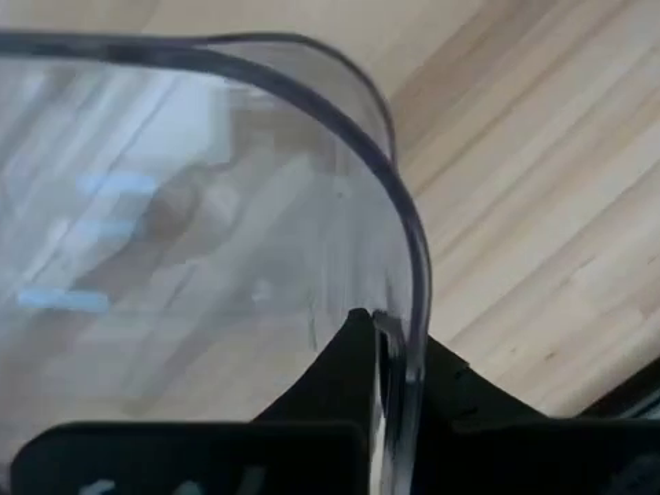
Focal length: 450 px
Input: Would you say point (498, 63) or point (440, 315) is farther from the camera?
A: point (498, 63)
B: point (440, 315)
Output: B
Input: Measure the straight-line distance from point (560, 139) to point (470, 79).
A: 6.7 cm
B: 1.3 cm
C: 3.9 cm
D: 2.2 cm
Output: A
Input: Which is closer to the camera if you compare point (646, 318) and point (649, 121)?
A: point (646, 318)
B: point (649, 121)
Output: B
Input: For my depth test, please say which of point (286, 409) and point (560, 139) is the farther object.
A: point (286, 409)
B: point (560, 139)
Output: B
Input: Determine whether point (470, 79) is positioned at a distance of less than 10 cm from the camera.
A: No
B: Yes
Output: A
